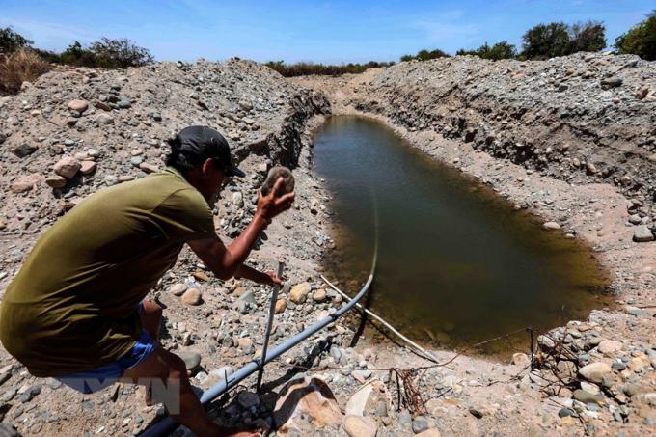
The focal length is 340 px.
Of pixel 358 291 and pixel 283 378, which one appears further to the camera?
pixel 358 291

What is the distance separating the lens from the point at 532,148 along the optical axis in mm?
11391

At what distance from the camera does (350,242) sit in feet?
28.1

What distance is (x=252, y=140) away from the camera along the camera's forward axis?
9.60 metres

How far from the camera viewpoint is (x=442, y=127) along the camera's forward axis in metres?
16.4

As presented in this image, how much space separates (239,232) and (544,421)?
18.2 ft

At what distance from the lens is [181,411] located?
8.37ft

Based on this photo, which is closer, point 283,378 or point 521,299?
point 283,378

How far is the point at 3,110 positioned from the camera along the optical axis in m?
7.42

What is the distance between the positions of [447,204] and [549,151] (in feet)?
12.1

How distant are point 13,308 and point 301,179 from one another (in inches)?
388

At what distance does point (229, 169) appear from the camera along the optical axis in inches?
98.3

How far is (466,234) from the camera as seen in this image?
8.98 m

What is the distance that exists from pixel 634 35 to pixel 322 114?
19.0m

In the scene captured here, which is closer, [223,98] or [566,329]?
[566,329]

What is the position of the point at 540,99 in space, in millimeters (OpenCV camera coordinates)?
(7621, -4251, 12031)

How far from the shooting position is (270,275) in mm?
3342

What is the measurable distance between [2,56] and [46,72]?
2068mm

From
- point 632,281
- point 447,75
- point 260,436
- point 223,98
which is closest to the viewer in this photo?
point 260,436

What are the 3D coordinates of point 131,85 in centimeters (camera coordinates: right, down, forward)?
(-546, -370, 934)

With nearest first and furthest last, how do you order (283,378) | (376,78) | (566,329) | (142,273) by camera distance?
(142,273) < (283,378) < (566,329) < (376,78)

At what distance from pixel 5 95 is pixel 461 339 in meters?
12.2

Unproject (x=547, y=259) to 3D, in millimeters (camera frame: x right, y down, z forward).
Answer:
(5075, 937, 7766)
